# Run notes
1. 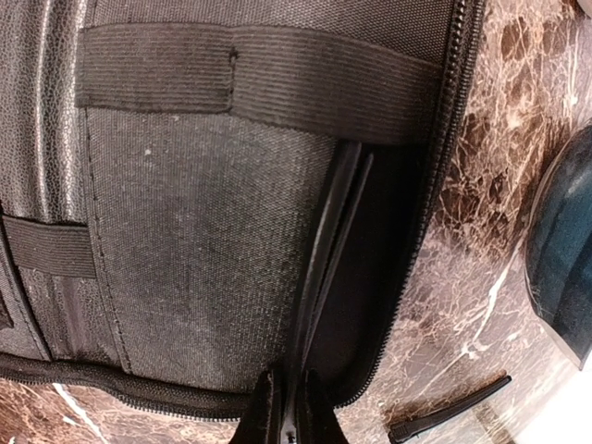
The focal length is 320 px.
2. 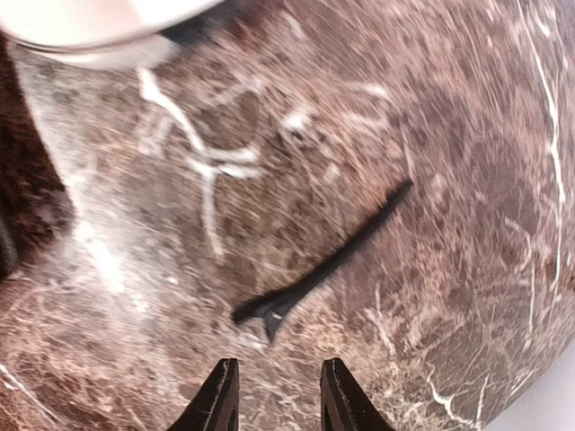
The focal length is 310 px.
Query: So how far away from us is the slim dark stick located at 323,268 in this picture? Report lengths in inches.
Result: 6.2
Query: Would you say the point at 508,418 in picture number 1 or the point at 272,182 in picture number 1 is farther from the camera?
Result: point at 508,418 in picture number 1
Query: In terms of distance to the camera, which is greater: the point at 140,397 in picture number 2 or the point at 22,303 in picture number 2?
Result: point at 140,397 in picture number 2
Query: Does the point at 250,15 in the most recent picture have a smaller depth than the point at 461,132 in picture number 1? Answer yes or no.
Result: No
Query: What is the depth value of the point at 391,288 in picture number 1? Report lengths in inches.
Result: 3.2
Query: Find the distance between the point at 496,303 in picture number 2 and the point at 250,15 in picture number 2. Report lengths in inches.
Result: 10.0
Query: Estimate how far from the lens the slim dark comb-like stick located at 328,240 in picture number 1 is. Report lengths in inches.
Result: 2.7
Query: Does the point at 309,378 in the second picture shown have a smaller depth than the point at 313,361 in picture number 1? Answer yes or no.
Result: No
